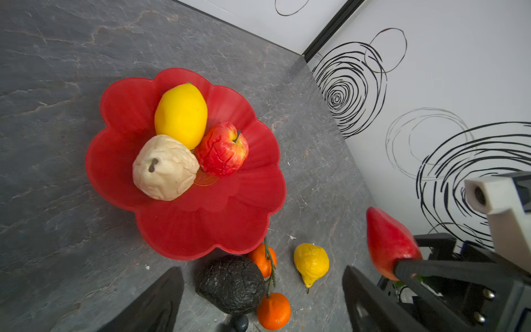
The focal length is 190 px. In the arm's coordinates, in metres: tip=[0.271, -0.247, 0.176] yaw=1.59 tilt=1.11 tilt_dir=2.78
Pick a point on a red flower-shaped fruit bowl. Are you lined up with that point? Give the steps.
Red flower-shaped fruit bowl: at (220, 215)
Where the gripper would land if lowered straight down: (172, 281)
Offset right in the picture ≈ 0.047 m
Offset up in the picture ≈ 0.078 m
Picture right, in the arm's axes = (cos(yaw), sin(yaw)) = (cos(1.59), sin(1.59)) = (-0.019, 1.000)
Picture up, in the arm's axes = (-sin(yaw), cos(yaw)) = (-1.000, -0.019)
Move = offset right × picture right + offset up × picture up = 0.047 × (-0.019, 1.000) + 0.078 × (-1.000, -0.019) = (-0.079, 0.046) m
Goal = tip + move = (0.271, -0.247) + (-0.079, 0.046) = (0.192, -0.201) m
Length of the move = √((-0.079)² + 0.046²) = 0.091 m
Lined up (within 0.02 m)? 0.091 ≥ 0.02, so no
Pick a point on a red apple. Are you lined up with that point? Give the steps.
Red apple: at (222, 151)
Where the gripper would land if lowered straight down: (172, 281)
Offset right in the picture ≈ 0.015 m
Offset up in the picture ≈ 0.138 m
Picture right, in the arm's axes = (cos(yaw), sin(yaw)) = (cos(1.59), sin(1.59)) = (-0.019, 1.000)
Picture up, in the arm's axes = (-sin(yaw), cos(yaw)) = (-1.000, -0.019)
Move = offset right × picture right + offset up × picture up = 0.015 × (-0.019, 1.000) + 0.138 × (-1.000, -0.019) = (-0.138, 0.012) m
Goal = tip + move = (0.271, -0.247) + (-0.138, 0.012) = (0.133, -0.235) m
Length of the move = √((-0.138)² + 0.012²) = 0.139 m
Lined up (within 0.02 m)? 0.139 ≥ 0.02, so no
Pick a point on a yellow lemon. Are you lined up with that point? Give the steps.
Yellow lemon: at (181, 108)
Where the gripper would land if lowered straight down: (172, 281)
Offset right in the picture ≈ -0.045 m (measured in the arm's xy plane; from this camera angle, the point appears right of the landing spot)
Offset up in the picture ≈ 0.172 m
Picture right, in the arm's axes = (cos(yaw), sin(yaw)) = (cos(1.59), sin(1.59)) = (-0.019, 1.000)
Picture up, in the arm's axes = (-sin(yaw), cos(yaw)) = (-1.000, -0.019)
Move = offset right × picture right + offset up × picture up = -0.045 × (-0.019, 1.000) + 0.172 × (-1.000, -0.019) = (-0.171, -0.048) m
Goal = tip + move = (0.271, -0.247) + (-0.171, -0.048) = (0.100, -0.295) m
Length of the move = √((-0.171)² + (-0.048)²) = 0.178 m
Lined up (within 0.02 m)? 0.178 ≥ 0.02, so no
